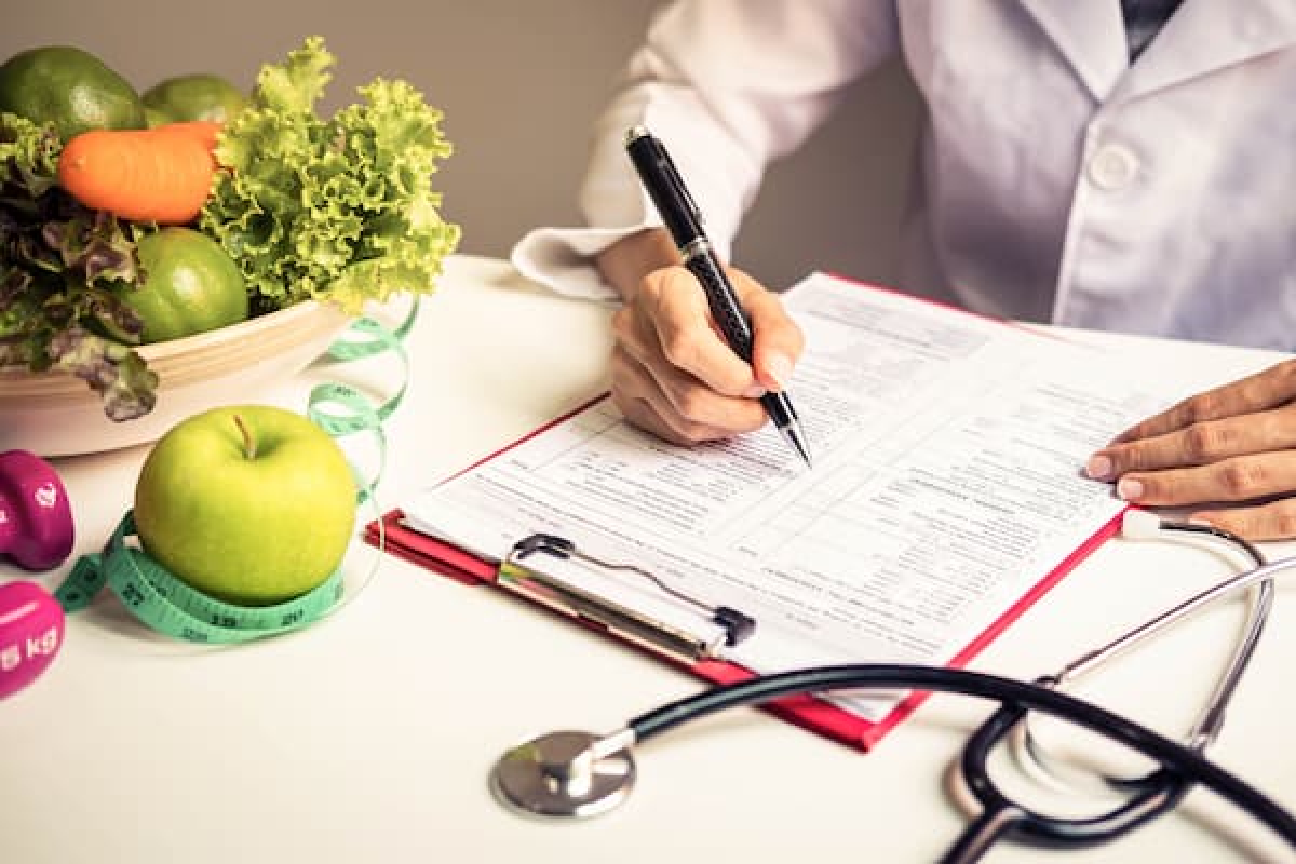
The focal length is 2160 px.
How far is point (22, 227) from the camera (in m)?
0.717
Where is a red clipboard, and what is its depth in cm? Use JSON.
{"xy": [722, 670], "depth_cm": 65.8}
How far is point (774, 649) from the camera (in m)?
0.663
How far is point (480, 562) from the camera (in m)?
0.706
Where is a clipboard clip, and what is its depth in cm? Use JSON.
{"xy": [614, 610], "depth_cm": 67.7}
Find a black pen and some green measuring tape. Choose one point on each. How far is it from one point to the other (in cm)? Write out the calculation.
Black pen: at (705, 264), depth: about 78.5 cm
Green measuring tape: at (219, 614), depth: about 66.8 cm
Difference in the image plane: about 19.3 cm
Depth difference = 78.5 - 66.8 = 11.7 cm
Total distance = sqrt(difference in the image plane^2 + depth difference^2) = sqrt(19.3^2 + 11.7^2) = 22.6 cm
